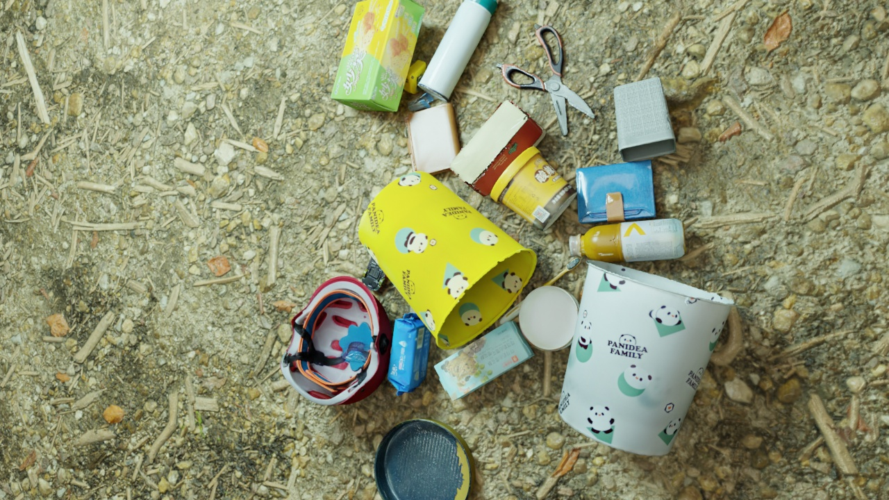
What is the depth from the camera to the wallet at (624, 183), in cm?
111.9
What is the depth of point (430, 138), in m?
1.239
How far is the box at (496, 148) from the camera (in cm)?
116.9
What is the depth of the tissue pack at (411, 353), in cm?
120.6
